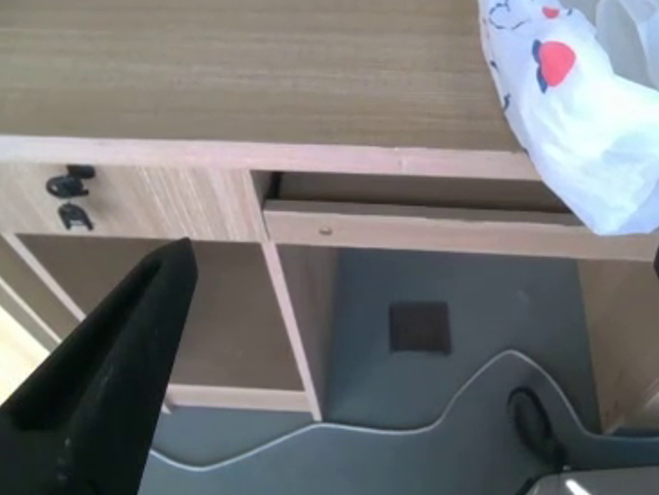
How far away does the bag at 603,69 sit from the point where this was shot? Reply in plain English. The bag at 603,69 lies at roughly 30.5 cm from the camera.
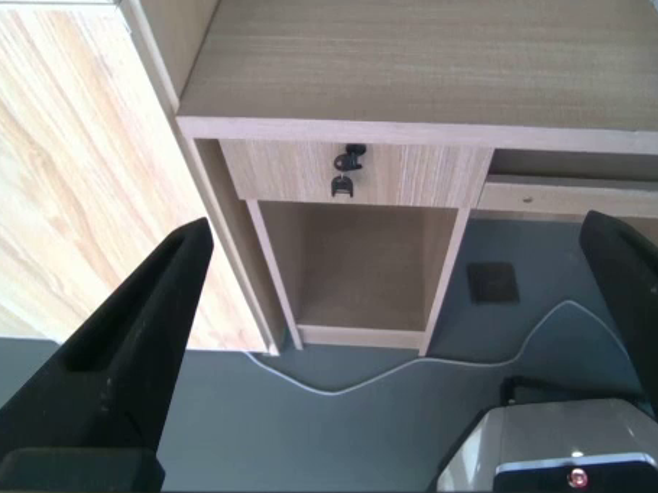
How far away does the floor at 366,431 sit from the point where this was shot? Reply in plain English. The floor at 366,431 lies at roughly 89.3 cm from the camera.
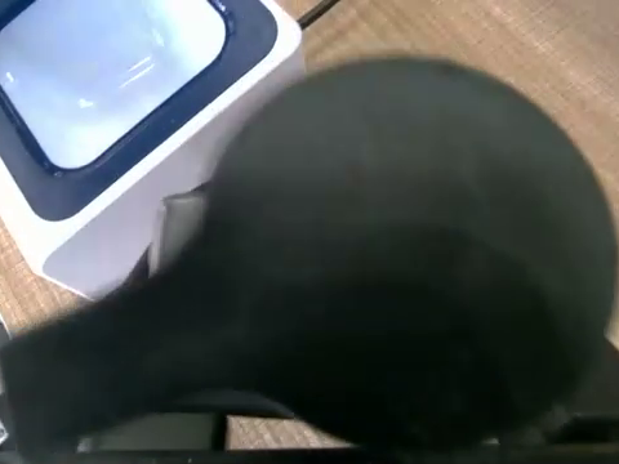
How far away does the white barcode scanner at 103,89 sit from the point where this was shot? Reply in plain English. The white barcode scanner at 103,89 lies at roughly 13.5 cm from the camera.
